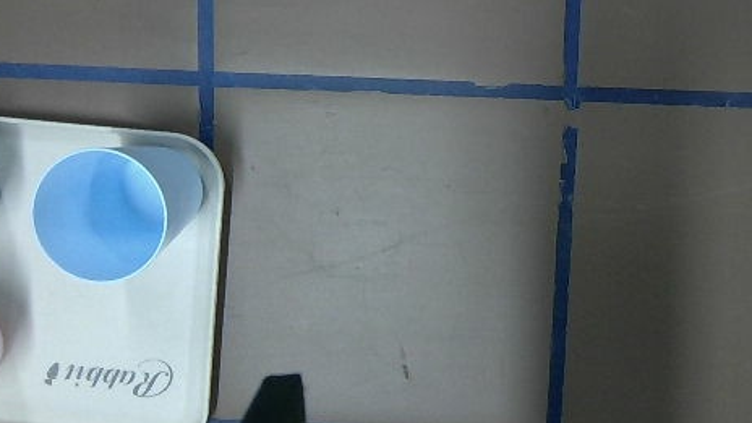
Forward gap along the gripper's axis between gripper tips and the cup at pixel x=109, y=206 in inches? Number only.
12.4
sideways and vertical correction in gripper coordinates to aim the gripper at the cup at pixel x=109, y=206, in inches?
left: 9.7 and down: 1.4
